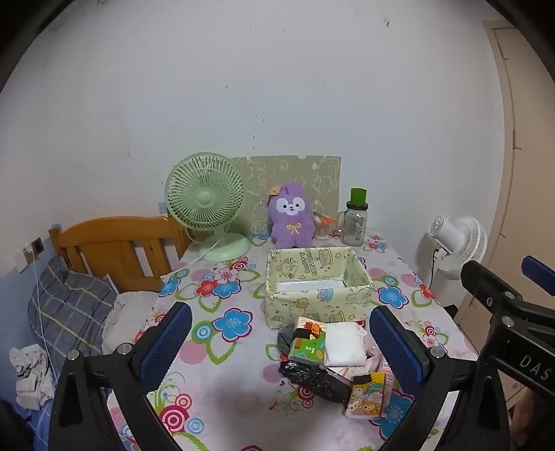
Camera distance of point [220, 142]?
A. 29 centimeters
B. 65 centimeters
C. 13 centimeters
D. 6 centimeters
B
How far from the camera would you say point [322, 173] is?
A. 118 centimeters
B. 72 centimeters
B
Can you tell me whether point [217, 172] or point [383, 128] is closer to the camera?
A. point [217, 172]
B. point [383, 128]
A
